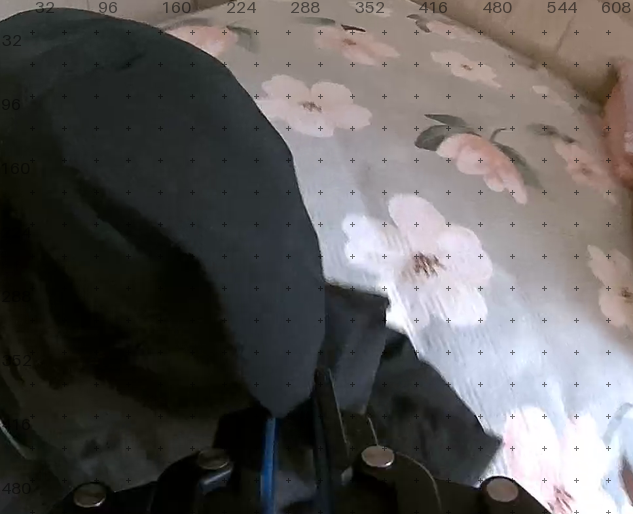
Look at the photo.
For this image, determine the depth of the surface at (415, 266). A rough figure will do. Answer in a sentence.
The surface at (415, 266) is at a depth of 469 mm.
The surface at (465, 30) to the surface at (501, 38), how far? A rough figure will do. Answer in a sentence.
The distance separating the surface at (465, 30) and the surface at (501, 38) is roughly 130 mm.
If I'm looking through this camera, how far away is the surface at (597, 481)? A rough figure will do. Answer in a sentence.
From where the picture was taken, the surface at (597, 481) is about 332 mm away.
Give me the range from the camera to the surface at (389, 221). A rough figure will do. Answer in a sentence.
The depth of the surface at (389, 221) is 505 mm.
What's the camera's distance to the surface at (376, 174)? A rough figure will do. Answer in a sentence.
From the viewpoint of this photo, the surface at (376, 174) is 558 mm away.
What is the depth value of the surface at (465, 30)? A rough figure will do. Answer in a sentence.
The camera depth at the surface at (465, 30) is 1149 mm.
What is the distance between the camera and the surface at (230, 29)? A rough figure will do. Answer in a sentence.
The camera is separated from the surface at (230, 29) by 786 mm.
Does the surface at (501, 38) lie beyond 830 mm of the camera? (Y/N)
Y
